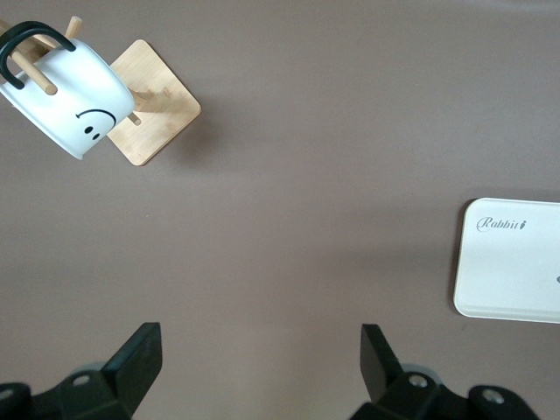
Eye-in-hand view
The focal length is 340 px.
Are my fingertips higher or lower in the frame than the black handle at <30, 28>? The fingertips are lower in the frame.
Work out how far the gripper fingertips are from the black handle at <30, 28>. That's about 319 mm.
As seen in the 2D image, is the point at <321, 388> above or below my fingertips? The point at <321, 388> appears below the fingertips in the 2D image.
